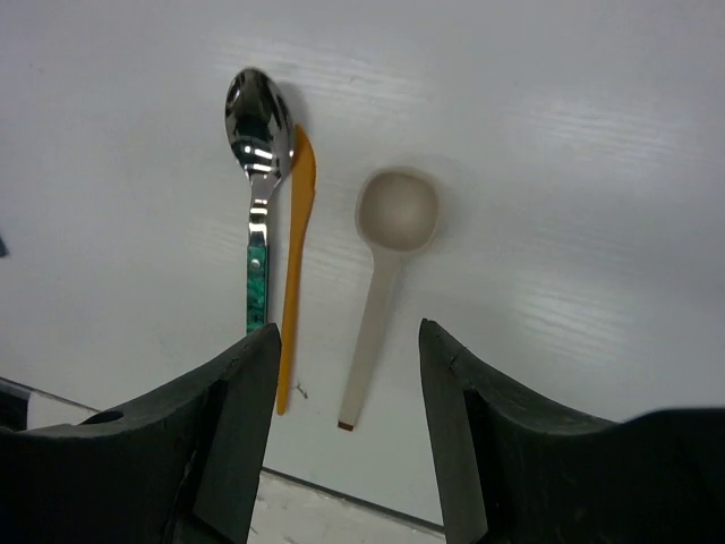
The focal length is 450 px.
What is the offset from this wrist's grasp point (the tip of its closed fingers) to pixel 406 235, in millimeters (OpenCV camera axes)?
(28, -42, 101)

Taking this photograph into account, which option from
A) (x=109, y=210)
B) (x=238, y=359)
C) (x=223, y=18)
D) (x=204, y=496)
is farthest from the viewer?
(x=109, y=210)

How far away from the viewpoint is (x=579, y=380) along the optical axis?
0.867ft

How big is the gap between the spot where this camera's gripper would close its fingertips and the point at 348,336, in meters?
0.14

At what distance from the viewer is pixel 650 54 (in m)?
0.22

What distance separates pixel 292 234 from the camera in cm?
27.4

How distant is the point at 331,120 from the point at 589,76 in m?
0.14

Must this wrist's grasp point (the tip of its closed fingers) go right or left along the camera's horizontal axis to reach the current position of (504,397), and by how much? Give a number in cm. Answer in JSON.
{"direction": "right", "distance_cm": 3.2}

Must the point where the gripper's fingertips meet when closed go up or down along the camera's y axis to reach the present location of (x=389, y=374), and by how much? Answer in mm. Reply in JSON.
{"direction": "down", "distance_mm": 44}

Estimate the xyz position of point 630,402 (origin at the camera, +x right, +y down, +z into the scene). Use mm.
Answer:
(157, 75, 262)

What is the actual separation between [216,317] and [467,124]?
20.0 centimetres

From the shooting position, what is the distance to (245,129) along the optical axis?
242mm

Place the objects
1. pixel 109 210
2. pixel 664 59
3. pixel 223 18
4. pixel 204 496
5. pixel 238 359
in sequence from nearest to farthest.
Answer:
pixel 204 496, pixel 238 359, pixel 664 59, pixel 223 18, pixel 109 210

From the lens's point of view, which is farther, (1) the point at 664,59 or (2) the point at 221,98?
(2) the point at 221,98

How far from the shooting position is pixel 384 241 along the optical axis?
250mm

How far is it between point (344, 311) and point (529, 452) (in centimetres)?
23.3

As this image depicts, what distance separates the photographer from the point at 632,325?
25.0 cm

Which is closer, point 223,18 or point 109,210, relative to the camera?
point 223,18

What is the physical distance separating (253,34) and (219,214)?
107 mm

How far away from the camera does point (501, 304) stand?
10.31 inches

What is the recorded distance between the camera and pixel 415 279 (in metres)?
0.27

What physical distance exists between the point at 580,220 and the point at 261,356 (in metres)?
0.20

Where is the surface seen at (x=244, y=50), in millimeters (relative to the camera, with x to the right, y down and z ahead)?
(-69, -128, 254)

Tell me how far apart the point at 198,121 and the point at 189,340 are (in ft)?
0.48

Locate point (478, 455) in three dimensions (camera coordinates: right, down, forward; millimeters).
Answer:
(19, 30, 75)

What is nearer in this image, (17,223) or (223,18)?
(223,18)

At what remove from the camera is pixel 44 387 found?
0.35m
